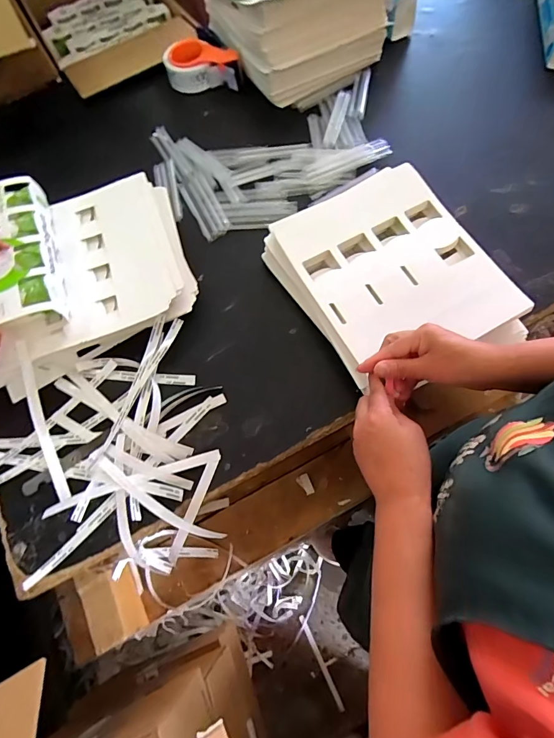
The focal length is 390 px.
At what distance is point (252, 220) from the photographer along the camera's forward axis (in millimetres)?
712

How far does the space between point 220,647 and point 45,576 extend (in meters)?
0.491

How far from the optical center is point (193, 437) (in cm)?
58.5

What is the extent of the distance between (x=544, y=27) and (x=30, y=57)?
3.478 feet

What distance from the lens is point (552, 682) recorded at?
169mm

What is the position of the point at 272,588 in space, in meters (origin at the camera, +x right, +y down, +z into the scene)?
(-0.012, 0.672, 1.214)

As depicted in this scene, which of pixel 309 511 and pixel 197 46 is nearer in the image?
pixel 309 511

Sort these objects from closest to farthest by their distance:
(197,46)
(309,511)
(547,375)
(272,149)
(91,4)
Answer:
(547,375) < (309,511) < (272,149) < (197,46) < (91,4)

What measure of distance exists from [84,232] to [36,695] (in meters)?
0.625

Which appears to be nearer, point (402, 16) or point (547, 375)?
point (547, 375)

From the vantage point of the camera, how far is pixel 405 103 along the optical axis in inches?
32.45

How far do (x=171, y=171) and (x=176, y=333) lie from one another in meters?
0.363

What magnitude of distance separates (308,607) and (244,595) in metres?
0.200

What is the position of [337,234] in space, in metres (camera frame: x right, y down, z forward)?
(0.103, -0.228, 0.656)

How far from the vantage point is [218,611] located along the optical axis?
1176mm

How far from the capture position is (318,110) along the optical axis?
80.0 centimetres

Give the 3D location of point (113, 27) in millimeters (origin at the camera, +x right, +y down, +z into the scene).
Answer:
(-410, -860, 982)

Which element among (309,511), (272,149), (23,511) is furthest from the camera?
(272,149)

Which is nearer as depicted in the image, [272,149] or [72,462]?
[72,462]

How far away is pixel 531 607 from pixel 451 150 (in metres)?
0.868

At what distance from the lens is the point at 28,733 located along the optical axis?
364 mm

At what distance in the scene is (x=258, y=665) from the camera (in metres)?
1.161

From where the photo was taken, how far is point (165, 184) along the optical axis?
75.0cm
